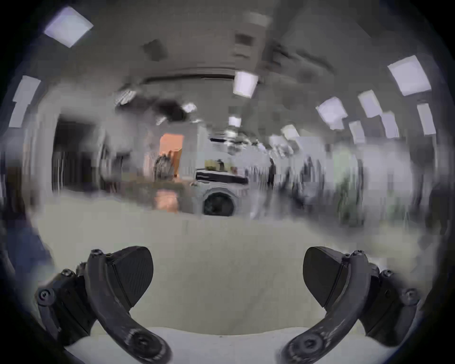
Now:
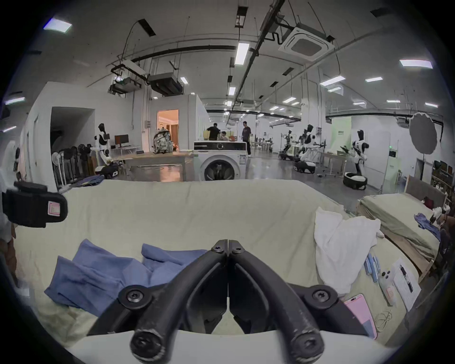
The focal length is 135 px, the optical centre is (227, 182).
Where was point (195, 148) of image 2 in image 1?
[196, 177]
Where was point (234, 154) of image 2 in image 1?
[235, 188]
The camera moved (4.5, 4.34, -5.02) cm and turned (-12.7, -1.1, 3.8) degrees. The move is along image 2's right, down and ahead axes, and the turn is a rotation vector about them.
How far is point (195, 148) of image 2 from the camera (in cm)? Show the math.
Match in image 1: (196, 177)
Lens distortion: small
With the camera's turn undone = (196, 177) rotated by (12.7, 1.1, -3.8) degrees = (197, 148)
Parallax in x = 197 - 195 = 2 px, too small to triangulate
Estimated depth ~ 141.9 cm
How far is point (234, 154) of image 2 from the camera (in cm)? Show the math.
Match in image 1: (235, 188)
Lens distortion: small
With the camera's turn undone = (235, 188) rotated by (12.7, 1.1, -3.8) degrees = (237, 157)
Parallax in x = 237 - 234 = 3 px, too small to triangulate
Estimated depth ~ 145.9 cm
